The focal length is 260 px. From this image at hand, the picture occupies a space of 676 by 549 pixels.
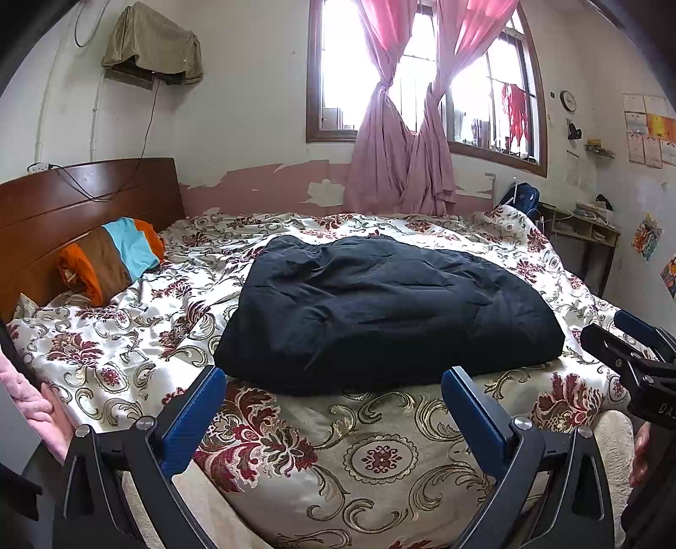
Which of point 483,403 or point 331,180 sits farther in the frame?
point 331,180

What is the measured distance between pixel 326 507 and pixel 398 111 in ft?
5.58

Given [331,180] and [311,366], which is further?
[331,180]

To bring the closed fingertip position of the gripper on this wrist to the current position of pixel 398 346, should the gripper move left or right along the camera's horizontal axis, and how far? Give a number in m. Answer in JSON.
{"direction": "right", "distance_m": 0.077}

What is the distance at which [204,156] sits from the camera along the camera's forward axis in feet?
4.41

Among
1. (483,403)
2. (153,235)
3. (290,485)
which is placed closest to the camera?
(483,403)

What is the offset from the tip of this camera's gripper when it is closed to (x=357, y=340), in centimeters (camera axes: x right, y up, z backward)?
(2.8, -1.9, -16.9)

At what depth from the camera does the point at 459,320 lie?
30.6 cm

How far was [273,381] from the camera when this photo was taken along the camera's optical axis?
301 mm

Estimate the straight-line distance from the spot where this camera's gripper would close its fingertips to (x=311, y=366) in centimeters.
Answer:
17.5

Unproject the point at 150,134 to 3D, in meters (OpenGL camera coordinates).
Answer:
(-1.065, 0.926, -1.016)

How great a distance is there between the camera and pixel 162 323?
524 millimetres

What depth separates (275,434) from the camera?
26.2 centimetres

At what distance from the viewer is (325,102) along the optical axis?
1.27 m

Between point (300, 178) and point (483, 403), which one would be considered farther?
point (300, 178)

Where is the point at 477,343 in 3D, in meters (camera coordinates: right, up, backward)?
(0.184, -0.063, -0.293)

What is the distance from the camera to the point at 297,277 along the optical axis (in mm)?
396

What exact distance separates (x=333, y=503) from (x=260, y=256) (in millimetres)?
380

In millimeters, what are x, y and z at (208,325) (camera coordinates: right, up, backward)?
(-197, -49, -376)

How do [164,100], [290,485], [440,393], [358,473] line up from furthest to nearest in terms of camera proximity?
[164,100] > [440,393] > [358,473] > [290,485]

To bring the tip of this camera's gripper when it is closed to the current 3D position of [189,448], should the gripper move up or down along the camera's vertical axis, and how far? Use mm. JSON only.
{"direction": "down", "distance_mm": 20}

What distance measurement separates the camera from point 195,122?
123.0 cm

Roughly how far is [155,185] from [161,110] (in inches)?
21.44

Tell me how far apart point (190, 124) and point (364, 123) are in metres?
1.11

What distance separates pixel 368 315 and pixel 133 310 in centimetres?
63.8

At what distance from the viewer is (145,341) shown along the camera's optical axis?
0.46 meters

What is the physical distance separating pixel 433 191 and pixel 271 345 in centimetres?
143.3
